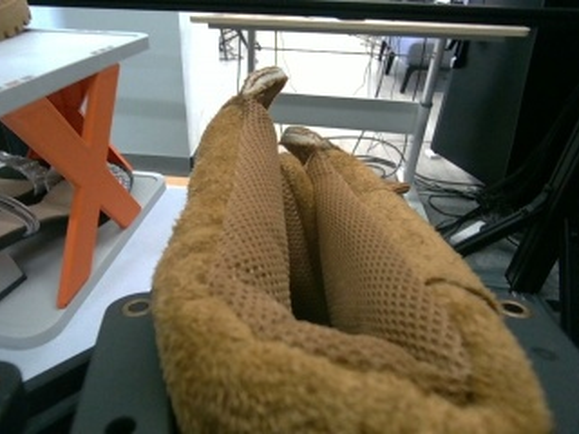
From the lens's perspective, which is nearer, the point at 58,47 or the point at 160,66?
the point at 58,47

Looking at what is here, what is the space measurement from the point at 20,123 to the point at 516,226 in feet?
4.263

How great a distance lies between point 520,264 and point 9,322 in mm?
1351

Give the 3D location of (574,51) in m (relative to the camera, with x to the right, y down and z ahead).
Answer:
(0.809, -0.472, 1.165)

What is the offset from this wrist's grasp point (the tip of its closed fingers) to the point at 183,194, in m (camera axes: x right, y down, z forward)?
(-0.128, -0.033, 0.347)

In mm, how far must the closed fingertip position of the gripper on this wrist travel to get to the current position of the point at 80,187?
240

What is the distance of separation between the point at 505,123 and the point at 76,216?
149.3cm

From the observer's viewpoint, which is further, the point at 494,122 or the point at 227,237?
the point at 494,122

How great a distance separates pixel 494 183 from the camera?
5.058ft

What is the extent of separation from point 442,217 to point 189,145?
3.765ft

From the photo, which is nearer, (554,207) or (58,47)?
(58,47)

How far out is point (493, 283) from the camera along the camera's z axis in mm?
1313

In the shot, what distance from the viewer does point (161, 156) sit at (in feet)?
5.984

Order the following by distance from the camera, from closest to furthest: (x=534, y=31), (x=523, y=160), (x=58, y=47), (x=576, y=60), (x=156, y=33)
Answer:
(x=58, y=47)
(x=534, y=31)
(x=576, y=60)
(x=523, y=160)
(x=156, y=33)

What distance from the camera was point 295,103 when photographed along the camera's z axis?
173.6 centimetres

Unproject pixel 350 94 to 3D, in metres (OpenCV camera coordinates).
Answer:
(0.282, -0.576, 1.873)

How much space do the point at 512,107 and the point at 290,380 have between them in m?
1.558

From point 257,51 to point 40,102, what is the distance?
5.023 feet

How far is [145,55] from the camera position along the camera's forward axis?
158.6 centimetres

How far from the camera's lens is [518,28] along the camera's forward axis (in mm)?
1025

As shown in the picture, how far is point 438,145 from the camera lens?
193.5 centimetres

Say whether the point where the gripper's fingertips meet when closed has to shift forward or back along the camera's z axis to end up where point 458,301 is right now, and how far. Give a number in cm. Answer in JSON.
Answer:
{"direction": "back", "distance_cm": 5.2}

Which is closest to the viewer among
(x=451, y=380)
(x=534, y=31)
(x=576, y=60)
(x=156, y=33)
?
(x=451, y=380)

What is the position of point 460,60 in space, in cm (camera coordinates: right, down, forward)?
(70.9, -65.3, 167.8)

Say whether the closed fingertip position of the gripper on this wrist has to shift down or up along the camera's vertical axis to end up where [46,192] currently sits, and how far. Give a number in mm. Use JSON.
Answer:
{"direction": "up", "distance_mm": 33}

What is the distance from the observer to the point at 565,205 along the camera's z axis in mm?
1113

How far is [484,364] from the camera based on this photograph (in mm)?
54
